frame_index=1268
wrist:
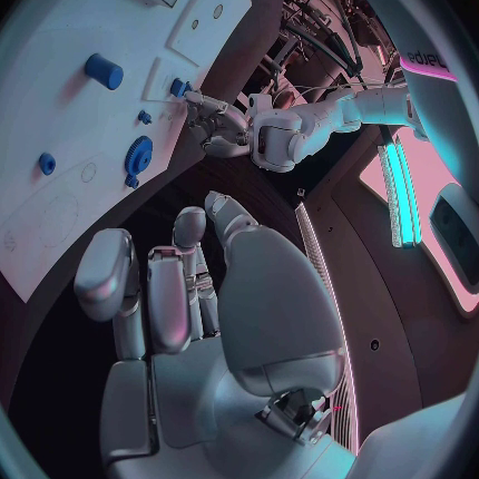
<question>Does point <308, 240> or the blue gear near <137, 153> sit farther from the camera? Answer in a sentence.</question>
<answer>Seen from the camera, of point <308, 240> and the blue gear near <137, 153> the further one is point <308, 240>.</answer>
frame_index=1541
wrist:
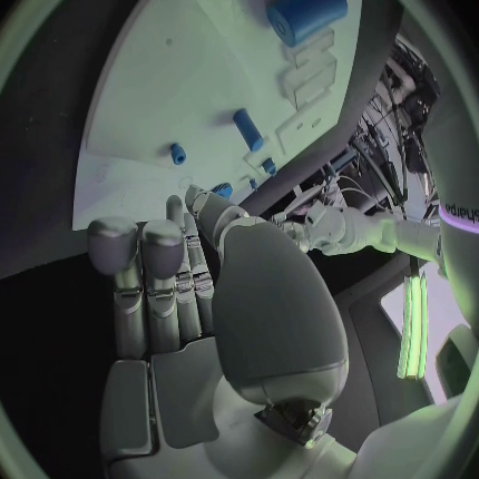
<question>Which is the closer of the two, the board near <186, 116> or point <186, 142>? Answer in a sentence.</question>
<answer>In the comparison between the board near <186, 116> and point <186, 142>, the closer to the camera is the board near <186, 116>.</answer>
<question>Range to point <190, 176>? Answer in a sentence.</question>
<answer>As far as I can tell, point <190, 176> is 0.20m from the camera.</answer>
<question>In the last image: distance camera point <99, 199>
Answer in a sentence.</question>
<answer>Point <99, 199> sits 0.12m from the camera.</answer>
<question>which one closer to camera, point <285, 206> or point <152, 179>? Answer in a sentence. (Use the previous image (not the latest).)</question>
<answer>In the depth comparison of point <285, 206> and point <152, 179>, the closer one is point <152, 179>.</answer>
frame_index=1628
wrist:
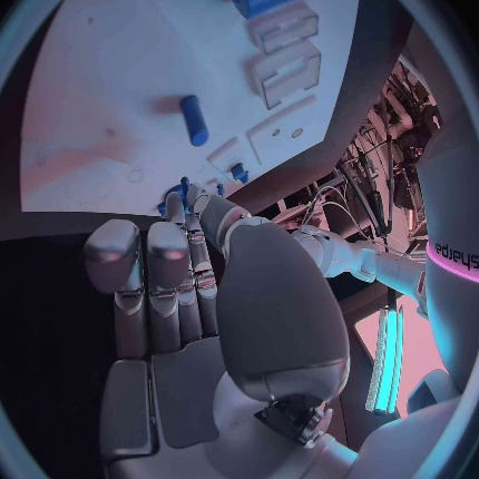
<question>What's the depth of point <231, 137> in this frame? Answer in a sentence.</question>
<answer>Point <231, 137> has a depth from the camera of 0.19m.</answer>
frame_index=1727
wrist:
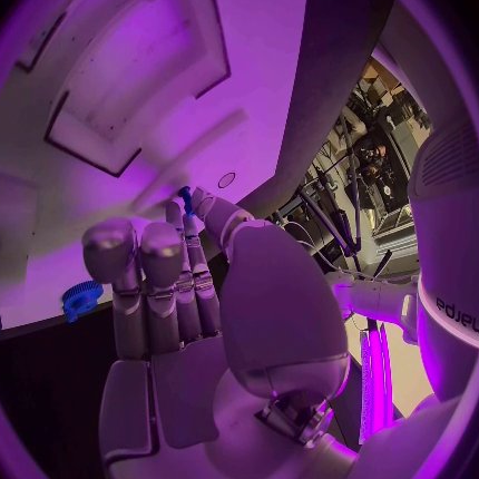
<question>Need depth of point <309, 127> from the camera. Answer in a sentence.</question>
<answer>From the lens, point <309, 127> is about 0.18m away.</answer>
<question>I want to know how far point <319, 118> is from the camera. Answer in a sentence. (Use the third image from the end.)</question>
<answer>Point <319, 118> appears at a camera distance of 0.24m.</answer>
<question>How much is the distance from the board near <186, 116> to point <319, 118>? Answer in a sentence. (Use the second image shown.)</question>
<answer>The estimated distance from point <319, 118> to the board near <186, 116> is 0.26m.</answer>
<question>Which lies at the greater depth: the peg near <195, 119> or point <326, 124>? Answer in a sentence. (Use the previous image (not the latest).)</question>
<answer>Given the peg near <195, 119> and point <326, 124>, the farther one from the lens is point <326, 124>.</answer>
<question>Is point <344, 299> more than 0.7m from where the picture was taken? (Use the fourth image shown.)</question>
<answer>No.</answer>
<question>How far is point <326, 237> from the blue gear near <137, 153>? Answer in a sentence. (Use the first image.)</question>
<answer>Measured point to point, point <326, 237> and the blue gear near <137, 153> are 2.53m apart.</answer>
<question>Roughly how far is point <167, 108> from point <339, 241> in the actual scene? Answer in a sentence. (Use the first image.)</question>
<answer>The Euclidean distance from point <167, 108> to point <339, 241> measures 2.38m.</answer>
